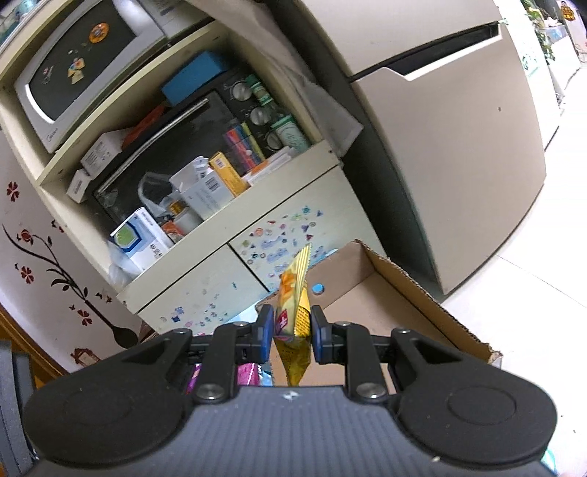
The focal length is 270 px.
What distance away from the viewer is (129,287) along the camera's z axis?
19.16 inches

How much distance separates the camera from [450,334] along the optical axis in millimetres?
242

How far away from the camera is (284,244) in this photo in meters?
0.537

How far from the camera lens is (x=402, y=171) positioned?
43.7 cm

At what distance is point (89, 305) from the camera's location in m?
0.942

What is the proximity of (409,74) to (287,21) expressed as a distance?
242 mm

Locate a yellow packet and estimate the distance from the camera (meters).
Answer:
[294,316], 0.125 meters

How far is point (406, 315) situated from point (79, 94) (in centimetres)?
68.5

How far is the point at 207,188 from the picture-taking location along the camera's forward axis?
0.458m

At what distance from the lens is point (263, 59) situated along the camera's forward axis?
0.413 metres

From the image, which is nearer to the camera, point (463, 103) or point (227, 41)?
point (463, 103)

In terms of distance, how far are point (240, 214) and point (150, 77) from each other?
0.328 metres

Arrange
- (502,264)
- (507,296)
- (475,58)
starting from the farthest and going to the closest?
(502,264) → (507,296) → (475,58)

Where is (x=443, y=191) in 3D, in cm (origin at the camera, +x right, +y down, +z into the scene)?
(30.0, -10.8, 46.8)

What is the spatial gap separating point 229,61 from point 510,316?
2.766 ft

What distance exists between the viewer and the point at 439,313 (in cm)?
24.6

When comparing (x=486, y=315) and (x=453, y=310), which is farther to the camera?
(x=453, y=310)

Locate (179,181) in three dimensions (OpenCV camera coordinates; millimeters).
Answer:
(-193, -114, 439)
